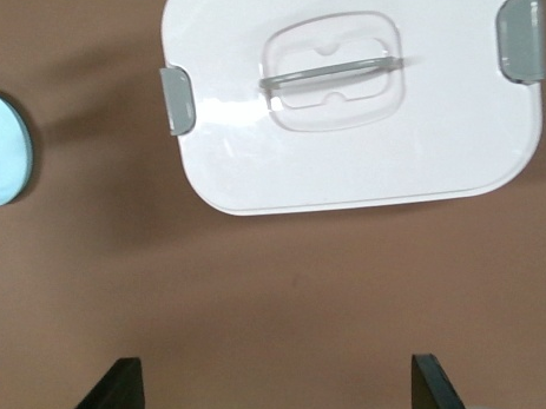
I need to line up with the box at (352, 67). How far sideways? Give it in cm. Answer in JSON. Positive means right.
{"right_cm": 4.8}
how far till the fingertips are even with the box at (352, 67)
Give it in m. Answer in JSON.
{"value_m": 0.212}
